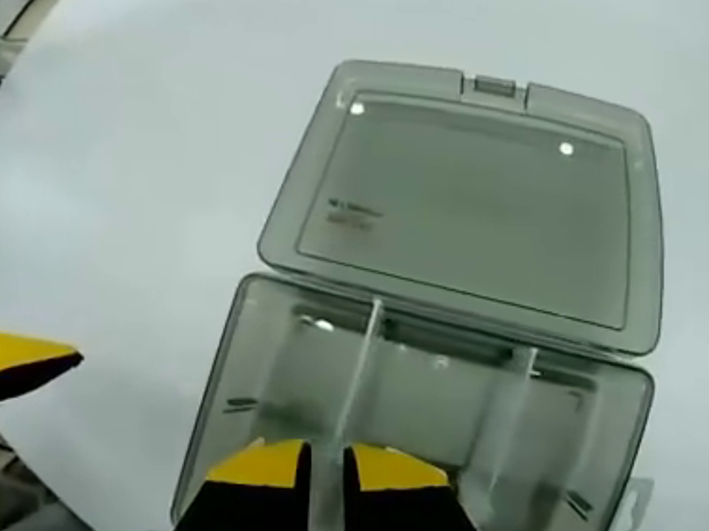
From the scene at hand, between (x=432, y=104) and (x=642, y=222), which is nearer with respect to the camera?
(x=642, y=222)

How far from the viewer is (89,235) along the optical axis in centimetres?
24.1

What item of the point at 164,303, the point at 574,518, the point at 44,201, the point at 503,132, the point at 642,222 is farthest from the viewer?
the point at 44,201

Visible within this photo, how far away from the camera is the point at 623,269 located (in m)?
0.137

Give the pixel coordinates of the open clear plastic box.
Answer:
[218, 409]

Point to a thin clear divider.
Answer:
(361,372)

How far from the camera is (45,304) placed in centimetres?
23.6

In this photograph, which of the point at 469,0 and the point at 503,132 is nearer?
the point at 503,132

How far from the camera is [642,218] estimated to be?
138mm

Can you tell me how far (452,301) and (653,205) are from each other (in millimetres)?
102

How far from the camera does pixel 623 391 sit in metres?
0.115

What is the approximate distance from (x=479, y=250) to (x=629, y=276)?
6.7 cm

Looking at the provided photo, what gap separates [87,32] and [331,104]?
0.418 metres

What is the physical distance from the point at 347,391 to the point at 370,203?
3.32 inches

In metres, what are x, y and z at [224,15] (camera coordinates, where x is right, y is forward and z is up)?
(-0.108, 0.278, 0.214)

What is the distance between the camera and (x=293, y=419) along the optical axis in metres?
0.175

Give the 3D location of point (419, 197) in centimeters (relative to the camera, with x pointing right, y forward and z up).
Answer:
(2.8, 16.6, 2.9)

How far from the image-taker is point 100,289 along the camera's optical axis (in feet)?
0.737

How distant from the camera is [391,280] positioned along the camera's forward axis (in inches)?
5.89
